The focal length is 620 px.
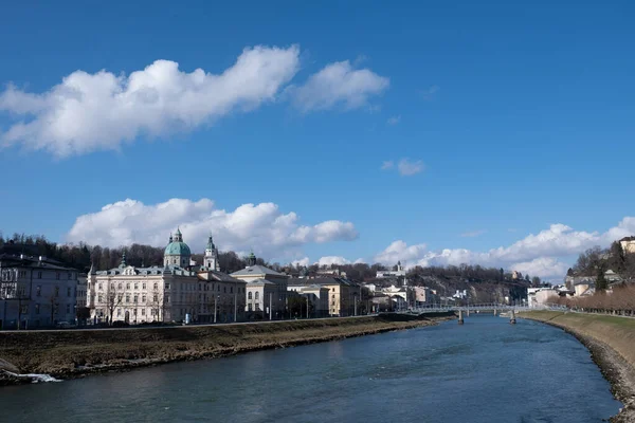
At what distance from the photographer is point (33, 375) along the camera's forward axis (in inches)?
1451

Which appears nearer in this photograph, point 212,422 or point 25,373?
point 212,422

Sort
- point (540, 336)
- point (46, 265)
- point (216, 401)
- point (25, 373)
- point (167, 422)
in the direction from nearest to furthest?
1. point (167, 422)
2. point (216, 401)
3. point (25, 373)
4. point (46, 265)
5. point (540, 336)

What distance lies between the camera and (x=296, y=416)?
28.1m

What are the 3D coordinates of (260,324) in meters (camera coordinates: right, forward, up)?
(-6.68, 73.12, -13.29)

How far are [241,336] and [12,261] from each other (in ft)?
75.6

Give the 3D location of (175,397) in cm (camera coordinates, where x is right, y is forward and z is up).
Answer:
(-737, 3209, -961)

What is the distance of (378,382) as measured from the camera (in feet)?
127

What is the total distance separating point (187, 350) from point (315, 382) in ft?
56.2

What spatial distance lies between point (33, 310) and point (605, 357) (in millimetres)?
50303

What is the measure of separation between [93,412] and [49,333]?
19598 millimetres

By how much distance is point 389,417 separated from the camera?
28.3 m

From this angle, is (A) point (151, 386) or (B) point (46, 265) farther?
(B) point (46, 265)

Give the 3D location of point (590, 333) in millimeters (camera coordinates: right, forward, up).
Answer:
(32933, 74938, -14772)

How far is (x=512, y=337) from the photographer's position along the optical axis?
258 ft

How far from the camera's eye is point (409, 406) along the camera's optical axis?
30672 mm

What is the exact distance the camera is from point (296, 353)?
2235 inches

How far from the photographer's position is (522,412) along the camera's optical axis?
95.7 ft

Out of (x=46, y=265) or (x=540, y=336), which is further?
(x=540, y=336)

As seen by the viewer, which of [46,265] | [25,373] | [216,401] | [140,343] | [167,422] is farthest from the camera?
[46,265]

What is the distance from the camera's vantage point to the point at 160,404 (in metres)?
30.3

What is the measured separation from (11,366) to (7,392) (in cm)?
537

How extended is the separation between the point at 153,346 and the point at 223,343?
9.60 metres
